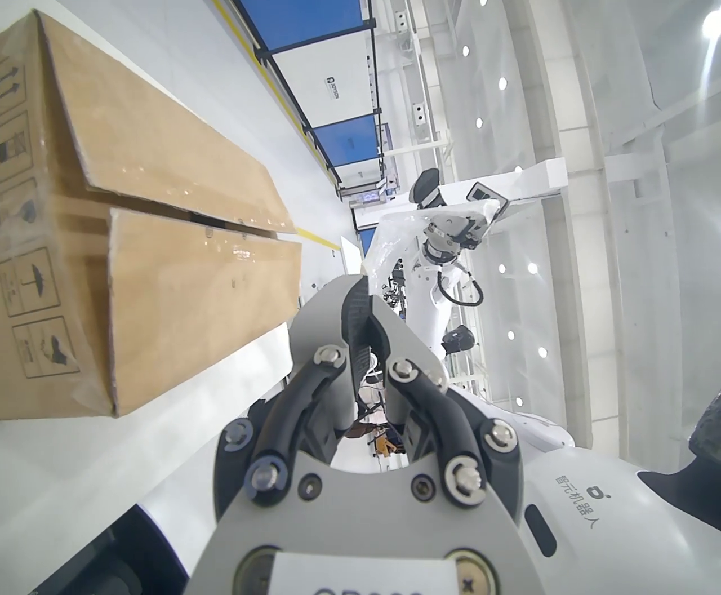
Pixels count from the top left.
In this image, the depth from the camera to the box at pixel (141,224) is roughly 14.8 centimeters.
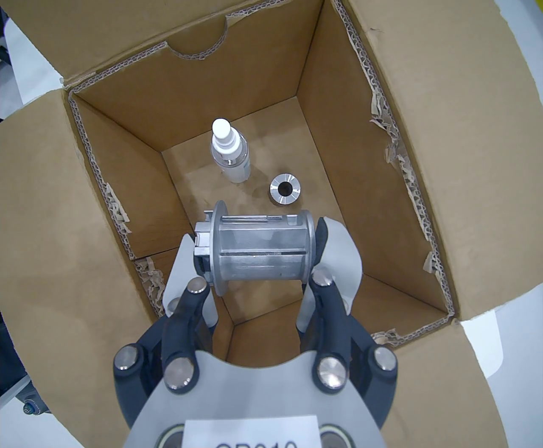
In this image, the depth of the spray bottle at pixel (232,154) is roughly 19.8 centimeters.
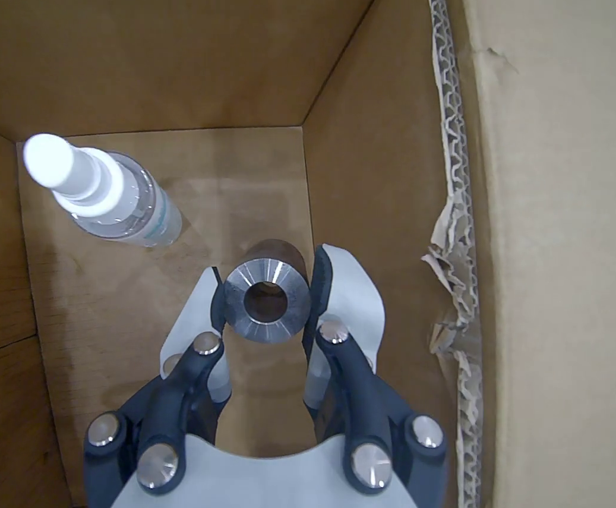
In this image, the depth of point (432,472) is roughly 6.4 centimeters.
